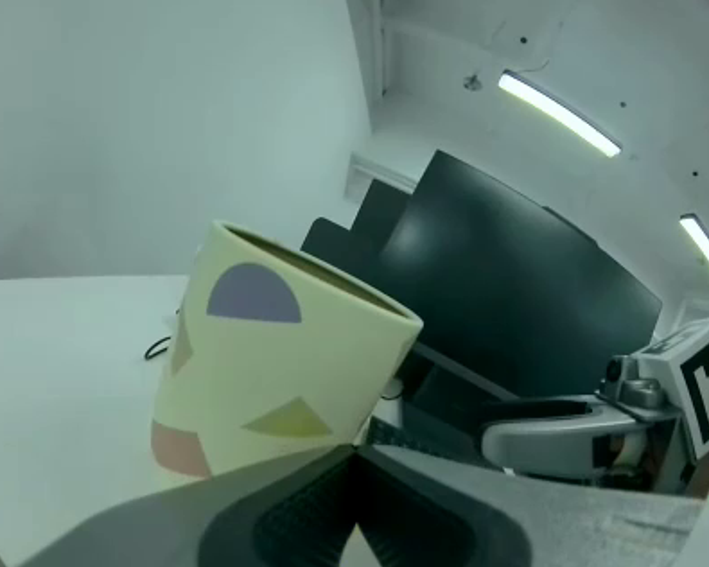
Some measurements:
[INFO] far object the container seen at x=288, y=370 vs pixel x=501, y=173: pixel x=501, y=173
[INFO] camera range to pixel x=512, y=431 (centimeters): 13.3
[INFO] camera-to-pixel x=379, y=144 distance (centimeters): 318.9
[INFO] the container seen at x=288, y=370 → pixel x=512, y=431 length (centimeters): 13.5
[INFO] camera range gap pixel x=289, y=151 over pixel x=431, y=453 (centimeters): 151.9
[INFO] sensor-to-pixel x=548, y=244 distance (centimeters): 39.7
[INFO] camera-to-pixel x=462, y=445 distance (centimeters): 40.2
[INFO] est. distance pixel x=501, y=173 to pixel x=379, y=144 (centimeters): 151.7
